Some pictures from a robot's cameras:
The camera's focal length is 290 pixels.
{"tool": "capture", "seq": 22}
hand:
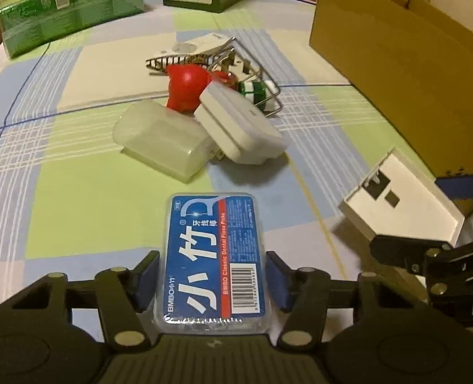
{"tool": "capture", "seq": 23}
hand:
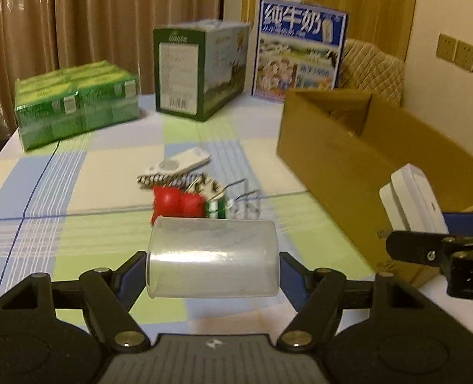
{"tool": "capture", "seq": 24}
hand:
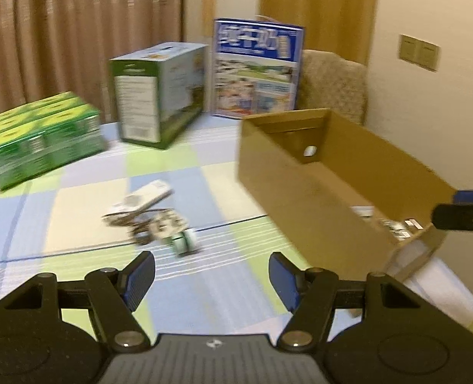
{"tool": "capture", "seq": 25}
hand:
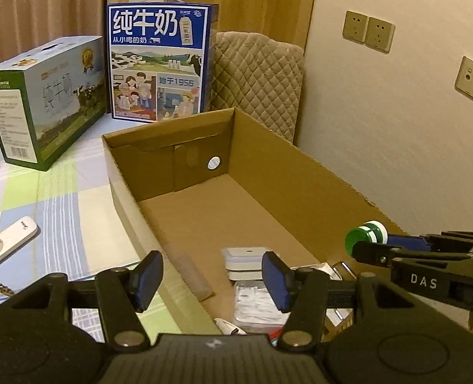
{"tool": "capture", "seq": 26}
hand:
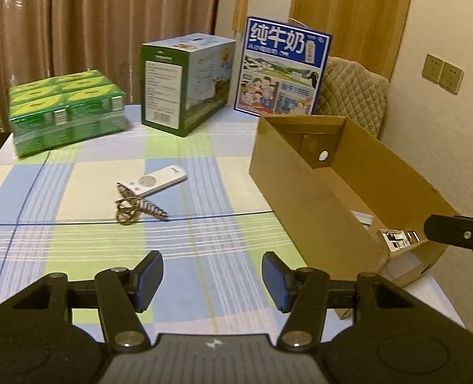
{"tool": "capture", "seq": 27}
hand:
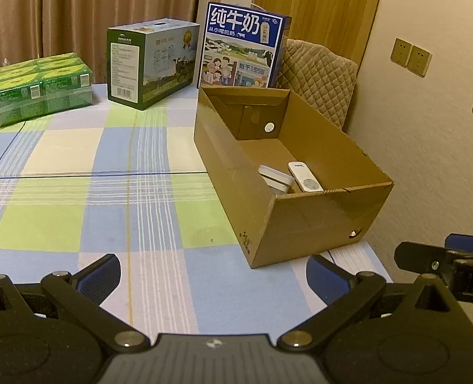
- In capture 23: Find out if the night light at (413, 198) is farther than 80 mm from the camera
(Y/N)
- Y
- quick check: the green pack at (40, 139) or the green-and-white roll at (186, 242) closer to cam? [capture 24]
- The green-and-white roll
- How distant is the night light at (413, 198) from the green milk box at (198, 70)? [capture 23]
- 488 mm
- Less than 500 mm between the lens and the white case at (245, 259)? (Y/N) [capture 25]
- Y
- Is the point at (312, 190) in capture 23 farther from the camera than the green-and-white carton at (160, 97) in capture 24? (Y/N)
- N
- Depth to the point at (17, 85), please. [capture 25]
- 339 mm
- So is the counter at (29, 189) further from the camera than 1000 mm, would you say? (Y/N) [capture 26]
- N
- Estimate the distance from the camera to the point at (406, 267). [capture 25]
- 153 mm
